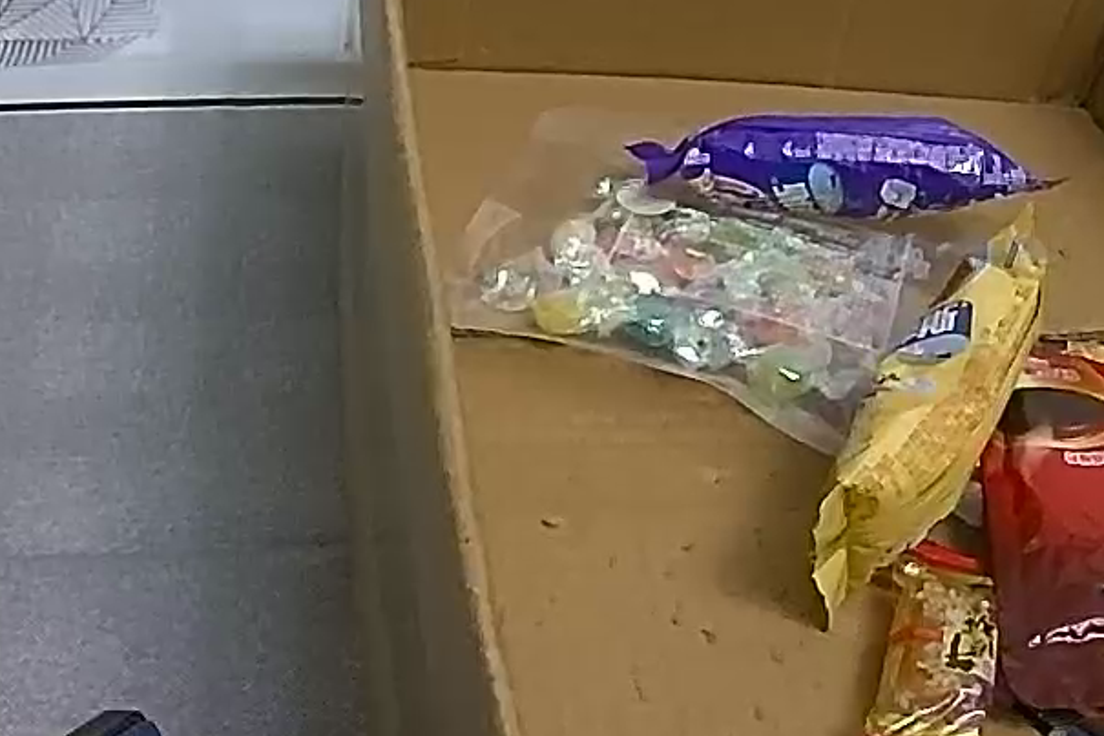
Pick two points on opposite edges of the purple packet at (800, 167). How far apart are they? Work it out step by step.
Actual size: about 10.8 cm
Opposite edges: (643, 167), (1022, 167)
Size in pixels = 1022 - 643 = 379 px
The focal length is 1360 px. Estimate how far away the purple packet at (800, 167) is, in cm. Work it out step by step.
Distance from the camera = focal length * actual size / size in pixels = 1360 * 10.8 / 379 = 38.8 cm
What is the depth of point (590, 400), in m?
0.339
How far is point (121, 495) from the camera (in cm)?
33.1
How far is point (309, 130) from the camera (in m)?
0.458
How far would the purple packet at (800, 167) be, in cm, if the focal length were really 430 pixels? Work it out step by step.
Distance from the camera = focal length * actual size / size in pixels = 430 * 10.8 / 379 = 12.3 cm
